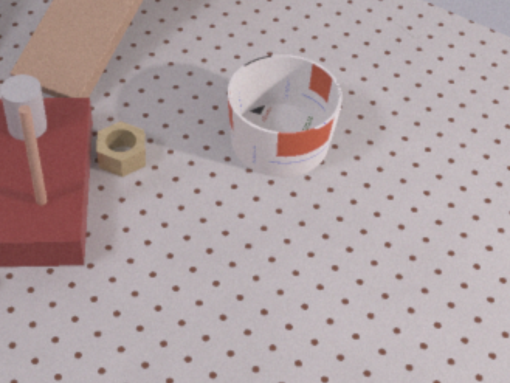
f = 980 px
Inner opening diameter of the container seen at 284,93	5.8 centimeters
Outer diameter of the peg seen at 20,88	2.1 centimeters
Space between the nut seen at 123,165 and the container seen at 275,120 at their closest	4.7 centimeters
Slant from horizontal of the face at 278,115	0°
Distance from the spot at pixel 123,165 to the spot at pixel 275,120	9.3 centimeters
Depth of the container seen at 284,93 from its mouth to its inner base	3.4 centimeters
